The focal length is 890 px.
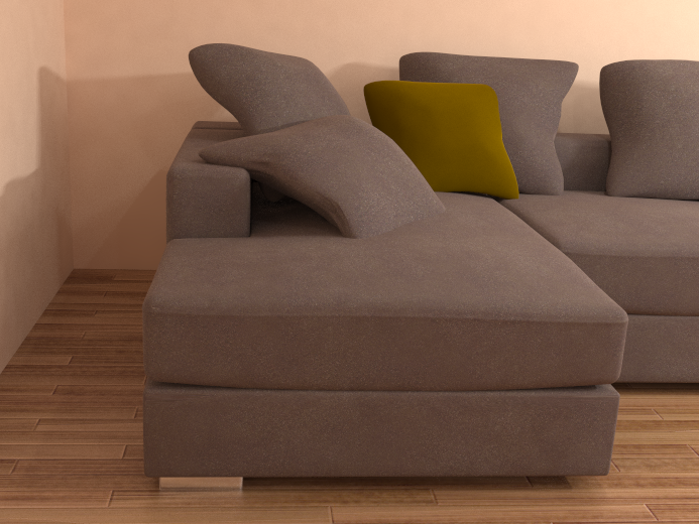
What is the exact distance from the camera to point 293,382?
90.4 inches

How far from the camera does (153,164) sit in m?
4.19

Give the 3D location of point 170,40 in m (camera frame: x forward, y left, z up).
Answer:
(4.04, 0.81, 1.00)

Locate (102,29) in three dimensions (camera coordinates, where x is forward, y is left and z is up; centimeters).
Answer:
(400, 111, 104)

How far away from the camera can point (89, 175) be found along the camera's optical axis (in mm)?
4170

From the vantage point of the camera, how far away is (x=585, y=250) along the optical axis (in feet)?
9.73

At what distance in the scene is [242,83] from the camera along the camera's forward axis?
327cm

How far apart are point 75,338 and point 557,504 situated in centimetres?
193

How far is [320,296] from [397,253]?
0.38 meters

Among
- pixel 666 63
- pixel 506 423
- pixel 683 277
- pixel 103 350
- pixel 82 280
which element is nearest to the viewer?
pixel 506 423

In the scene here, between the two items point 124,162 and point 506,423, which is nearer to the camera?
point 506,423

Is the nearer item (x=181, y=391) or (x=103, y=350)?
(x=181, y=391)

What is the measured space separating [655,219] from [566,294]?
998mm

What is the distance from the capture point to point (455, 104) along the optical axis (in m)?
3.60

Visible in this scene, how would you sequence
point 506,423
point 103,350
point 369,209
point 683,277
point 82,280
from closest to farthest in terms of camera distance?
point 506,423 < point 369,209 < point 683,277 < point 103,350 < point 82,280

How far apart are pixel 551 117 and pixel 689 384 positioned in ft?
4.07

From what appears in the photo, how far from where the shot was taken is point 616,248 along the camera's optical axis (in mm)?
2978

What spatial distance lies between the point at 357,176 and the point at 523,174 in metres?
1.14

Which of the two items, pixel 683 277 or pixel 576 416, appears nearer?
pixel 576 416

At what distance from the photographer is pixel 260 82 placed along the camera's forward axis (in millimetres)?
3281

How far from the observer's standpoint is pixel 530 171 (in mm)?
3712

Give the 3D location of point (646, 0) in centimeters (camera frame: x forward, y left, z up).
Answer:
(421, -139, 122)

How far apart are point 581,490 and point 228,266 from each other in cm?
116
